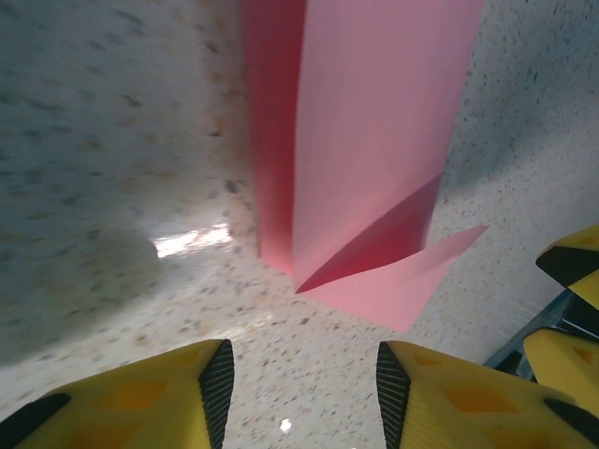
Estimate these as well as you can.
the spot at pixel (100, 123)-the spot at pixel (252, 203) closer to camera: spot at pixel (100, 123)
the spot at pixel (33, 254)-the spot at pixel (349, 216) closer to camera: spot at pixel (33, 254)
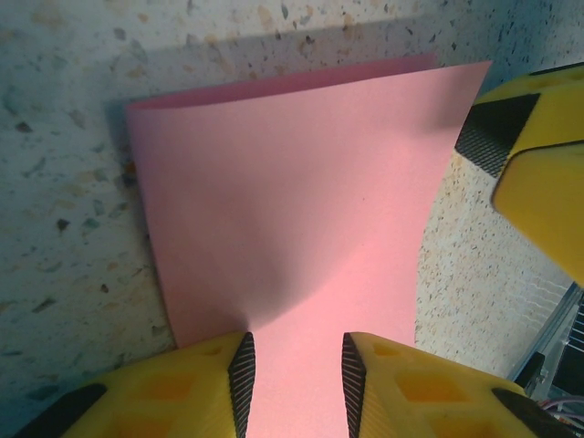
the spot at pixel (484, 55)-the spot at pixel (300, 269) closer to camera: spot at pixel (300, 269)
the spot at pixel (550, 26)-the spot at pixel (13, 328) closer to camera: spot at pixel (13, 328)
